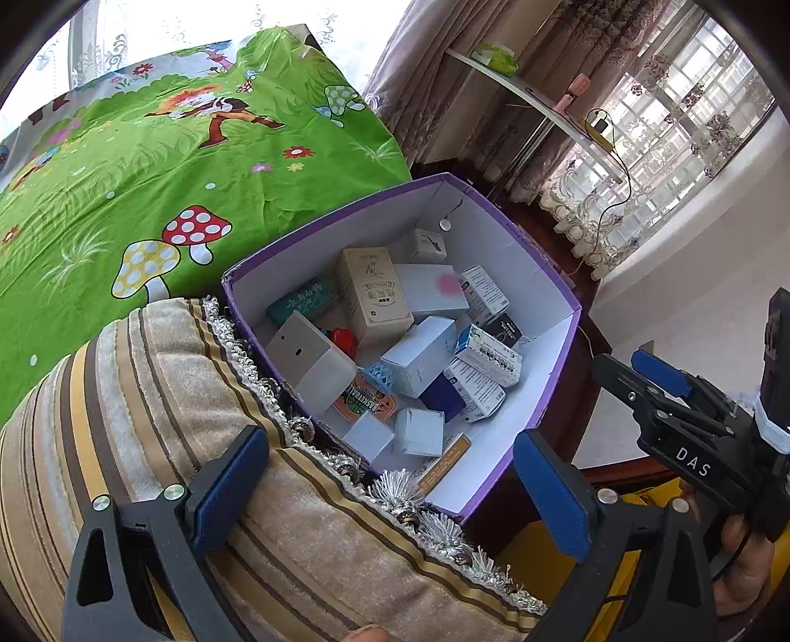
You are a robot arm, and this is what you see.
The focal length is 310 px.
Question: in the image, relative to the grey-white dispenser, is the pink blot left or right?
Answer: right

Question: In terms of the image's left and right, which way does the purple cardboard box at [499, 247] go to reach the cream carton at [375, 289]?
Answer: left

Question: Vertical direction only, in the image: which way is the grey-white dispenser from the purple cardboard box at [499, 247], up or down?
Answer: down

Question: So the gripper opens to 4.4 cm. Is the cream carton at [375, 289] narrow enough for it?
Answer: Nope

